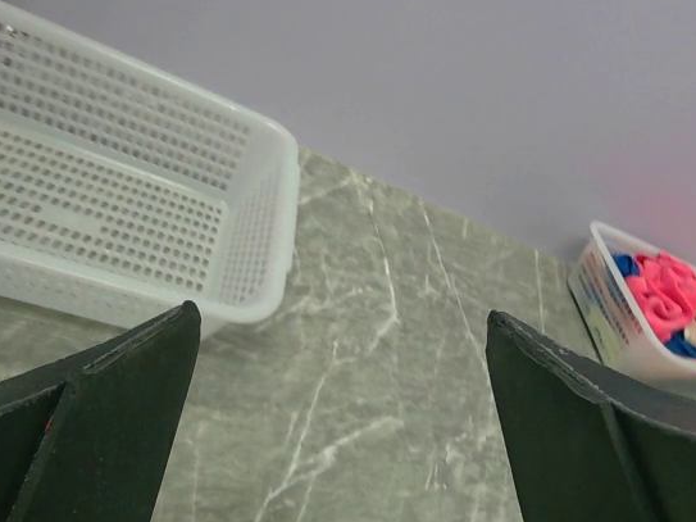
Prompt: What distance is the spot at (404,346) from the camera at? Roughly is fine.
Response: 0.56 m.

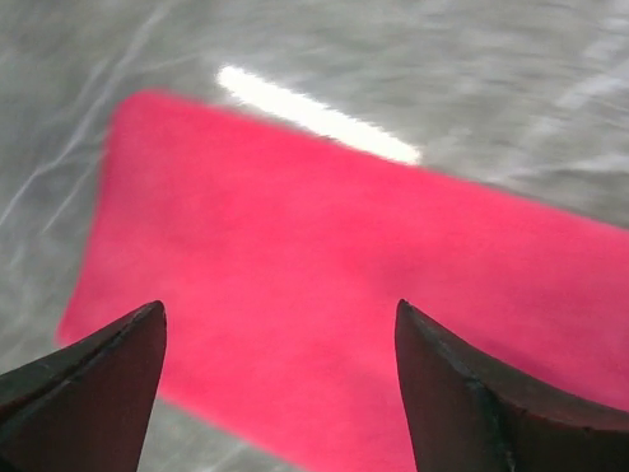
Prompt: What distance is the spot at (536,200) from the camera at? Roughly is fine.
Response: 0.23 m.

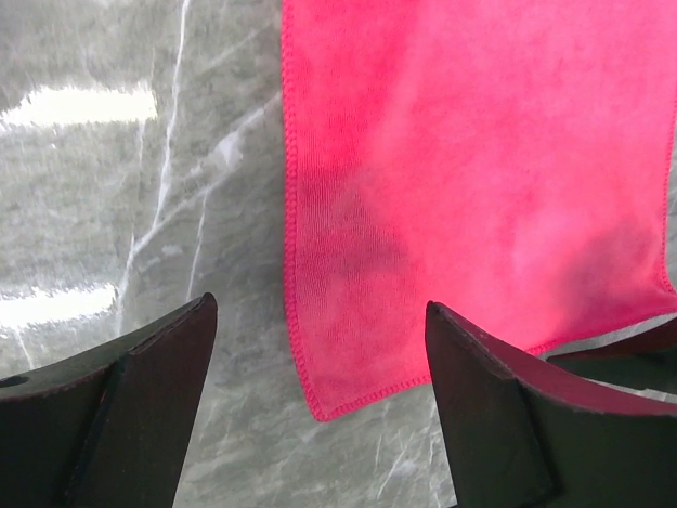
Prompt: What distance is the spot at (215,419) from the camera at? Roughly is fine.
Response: 0.23 m.

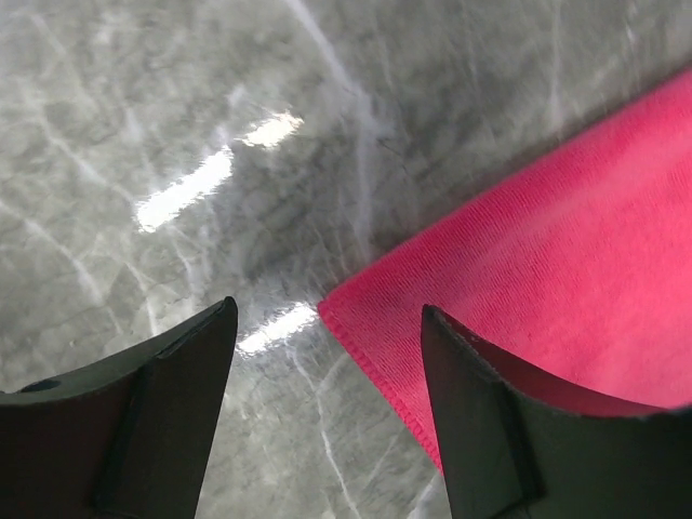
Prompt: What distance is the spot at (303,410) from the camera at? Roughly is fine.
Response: 0.19 m.

